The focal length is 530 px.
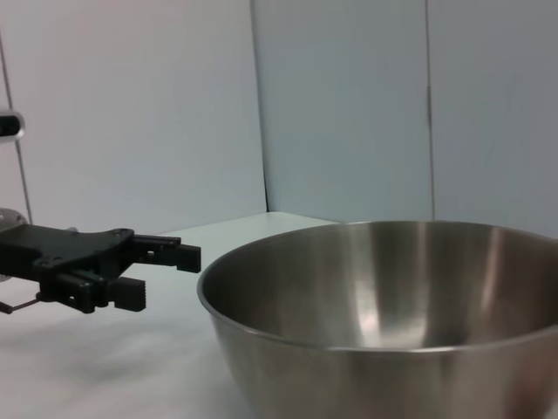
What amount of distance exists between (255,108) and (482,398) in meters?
0.798

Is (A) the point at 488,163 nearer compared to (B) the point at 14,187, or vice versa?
(A) the point at 488,163

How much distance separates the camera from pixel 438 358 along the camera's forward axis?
0.681 feet

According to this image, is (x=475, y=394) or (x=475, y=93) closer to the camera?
(x=475, y=394)

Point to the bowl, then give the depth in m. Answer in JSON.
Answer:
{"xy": [384, 324], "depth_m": 0.399}

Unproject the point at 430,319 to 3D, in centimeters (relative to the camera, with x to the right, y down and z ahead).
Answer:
(10.7, 8.0, 39.1)

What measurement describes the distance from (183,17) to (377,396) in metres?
0.783

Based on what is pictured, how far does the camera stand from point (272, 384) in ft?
0.793

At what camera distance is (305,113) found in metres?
0.866

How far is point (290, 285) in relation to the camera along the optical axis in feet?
1.286

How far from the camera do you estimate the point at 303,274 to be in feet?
1.311

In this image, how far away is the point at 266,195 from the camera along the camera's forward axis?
1.001 meters

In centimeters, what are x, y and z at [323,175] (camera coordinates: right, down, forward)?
(6.2, -5.8, 85.6)

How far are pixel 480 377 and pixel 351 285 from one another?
0.642 ft

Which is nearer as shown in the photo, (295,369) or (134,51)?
(295,369)

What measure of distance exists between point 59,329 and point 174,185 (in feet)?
1.362

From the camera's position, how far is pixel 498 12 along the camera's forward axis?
22.21 inches

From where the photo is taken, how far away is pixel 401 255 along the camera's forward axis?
419 millimetres
